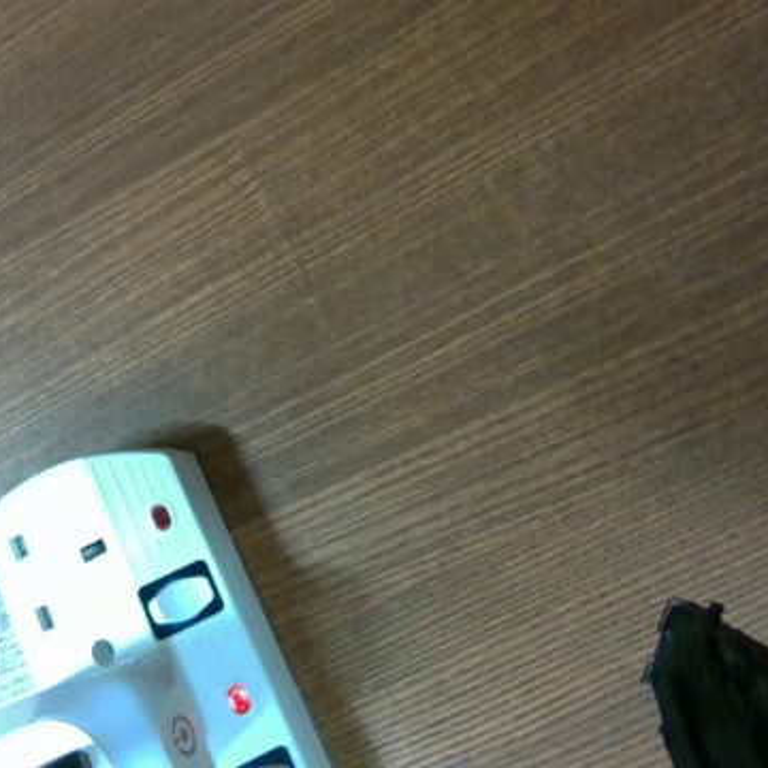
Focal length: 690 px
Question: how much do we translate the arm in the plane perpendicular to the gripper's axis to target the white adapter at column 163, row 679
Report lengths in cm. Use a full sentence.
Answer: To point right at the white adapter at column 163, row 679, I need to shift 4.0 cm left and 6.7 cm down.

